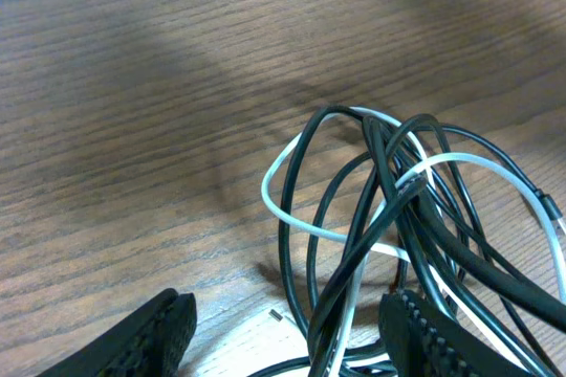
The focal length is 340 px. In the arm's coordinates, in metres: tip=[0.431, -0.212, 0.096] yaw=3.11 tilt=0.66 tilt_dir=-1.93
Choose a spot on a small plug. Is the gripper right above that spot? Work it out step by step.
Small plug: pixel (546, 200)
Going straight down, the gripper lands at: (244, 276)
Offset right in the image: about 0.219 m
Offset up in the image: about 0.051 m
Image right, in the arm's axes = (cos(yaw), sin(yaw)) = (cos(3.11), sin(3.11)) = (-1.000, 0.032)
Image up, in the arm's axes = (-sin(yaw), cos(yaw)) = (-0.032, -1.000)
Move = offset right * image right + offset up * image up = 0.219 * (-1.000, 0.032) + 0.051 * (-0.032, -1.000) = (-0.221, -0.044) m
Target = tip + move = (0.431, -0.212) + (-0.221, -0.044) = (0.210, -0.256) m
Distance to move = sqrt((-0.221)^2 + (-0.044)^2) = 0.225 m
Lined up (within 0.02 m)? 0.225 >= 0.02, so no
